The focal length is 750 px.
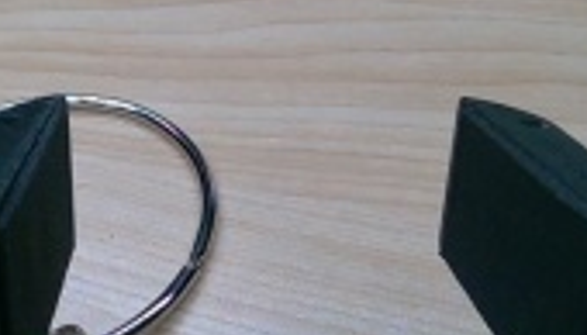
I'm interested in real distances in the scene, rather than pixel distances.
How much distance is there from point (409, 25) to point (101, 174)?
0.344 ft

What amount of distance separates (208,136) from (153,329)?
59mm

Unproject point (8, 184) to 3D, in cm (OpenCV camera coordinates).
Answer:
(-3.0, 0.2, 7.6)

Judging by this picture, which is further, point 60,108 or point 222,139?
point 222,139

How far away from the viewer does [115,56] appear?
0.222 meters

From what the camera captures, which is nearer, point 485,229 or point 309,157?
point 485,229

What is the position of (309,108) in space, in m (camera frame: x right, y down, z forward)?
(0.004, -0.016, 0.206)

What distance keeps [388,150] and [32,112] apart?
117 millimetres

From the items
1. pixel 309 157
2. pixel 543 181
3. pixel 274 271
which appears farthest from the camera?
pixel 309 157

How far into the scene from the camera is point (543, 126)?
99 millimetres

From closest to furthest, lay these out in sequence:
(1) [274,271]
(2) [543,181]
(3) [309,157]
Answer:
(2) [543,181], (1) [274,271], (3) [309,157]

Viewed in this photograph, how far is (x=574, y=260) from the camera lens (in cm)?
8.1

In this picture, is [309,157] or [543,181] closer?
[543,181]

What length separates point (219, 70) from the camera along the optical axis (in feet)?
0.714

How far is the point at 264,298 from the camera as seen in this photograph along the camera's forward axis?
0.538ft

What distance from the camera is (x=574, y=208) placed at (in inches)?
3.16

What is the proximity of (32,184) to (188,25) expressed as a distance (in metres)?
0.159

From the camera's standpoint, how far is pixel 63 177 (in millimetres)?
98

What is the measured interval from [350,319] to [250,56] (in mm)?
92

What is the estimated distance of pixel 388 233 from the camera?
6.98 inches

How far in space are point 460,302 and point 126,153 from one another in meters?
0.089

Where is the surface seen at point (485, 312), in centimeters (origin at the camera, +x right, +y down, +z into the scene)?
(2.4, 1.8, 9.9)

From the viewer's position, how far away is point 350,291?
166 mm
